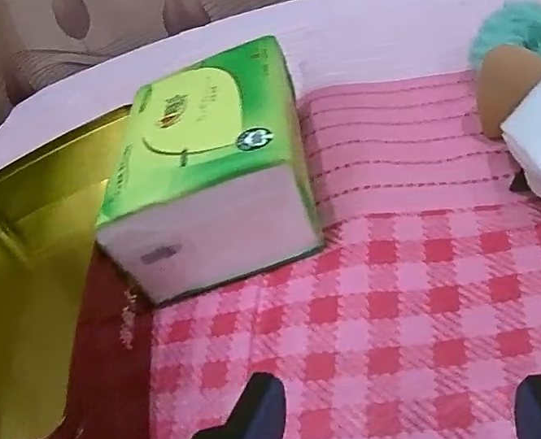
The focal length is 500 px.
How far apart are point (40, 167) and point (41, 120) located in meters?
0.206

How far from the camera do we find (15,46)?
0.591 metres

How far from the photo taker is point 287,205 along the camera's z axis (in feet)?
0.696

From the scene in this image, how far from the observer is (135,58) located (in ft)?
1.771

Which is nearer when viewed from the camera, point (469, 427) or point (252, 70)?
point (469, 427)

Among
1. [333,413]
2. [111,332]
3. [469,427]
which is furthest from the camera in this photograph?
[111,332]

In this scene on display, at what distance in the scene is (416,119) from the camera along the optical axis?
28.2cm

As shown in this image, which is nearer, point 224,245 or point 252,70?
point 224,245

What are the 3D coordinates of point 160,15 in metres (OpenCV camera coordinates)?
(-0.139, -0.235, 0.544)

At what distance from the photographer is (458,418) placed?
0.155 meters

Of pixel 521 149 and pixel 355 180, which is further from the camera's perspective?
pixel 355 180

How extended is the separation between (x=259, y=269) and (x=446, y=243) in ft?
0.287

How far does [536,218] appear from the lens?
0.202m

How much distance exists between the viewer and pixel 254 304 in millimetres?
226

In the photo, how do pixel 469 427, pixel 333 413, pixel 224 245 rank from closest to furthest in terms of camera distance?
1. pixel 469 427
2. pixel 333 413
3. pixel 224 245

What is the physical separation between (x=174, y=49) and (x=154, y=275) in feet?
1.147

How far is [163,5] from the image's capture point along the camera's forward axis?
0.535 metres

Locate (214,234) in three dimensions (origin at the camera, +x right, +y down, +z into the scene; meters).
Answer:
(-0.025, 0.006, 0.220)

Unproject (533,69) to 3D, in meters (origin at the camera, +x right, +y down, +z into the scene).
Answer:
(0.128, -0.079, 0.218)

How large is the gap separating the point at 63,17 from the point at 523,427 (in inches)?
25.11

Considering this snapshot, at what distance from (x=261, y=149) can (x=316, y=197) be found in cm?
6.5

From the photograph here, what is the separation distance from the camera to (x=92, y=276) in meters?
0.207

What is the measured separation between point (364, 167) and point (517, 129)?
0.085m
